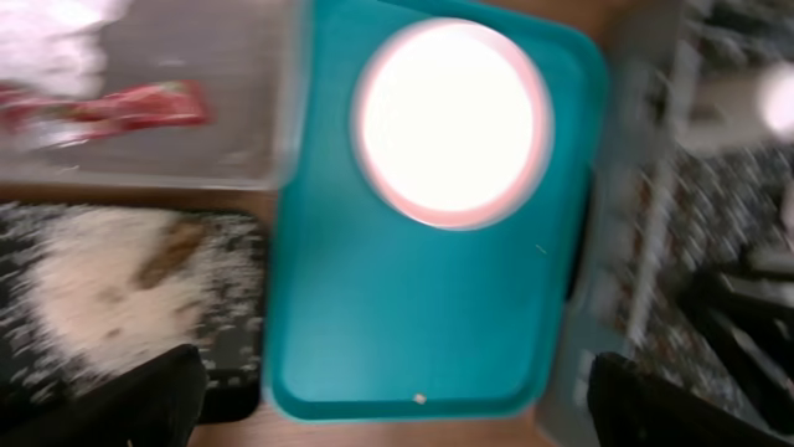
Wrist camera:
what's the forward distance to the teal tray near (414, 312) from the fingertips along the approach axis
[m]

0.259 meters

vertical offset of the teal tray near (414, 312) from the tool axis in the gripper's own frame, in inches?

Down 7.4 inches

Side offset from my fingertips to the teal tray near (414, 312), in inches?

Right 0.7 inches

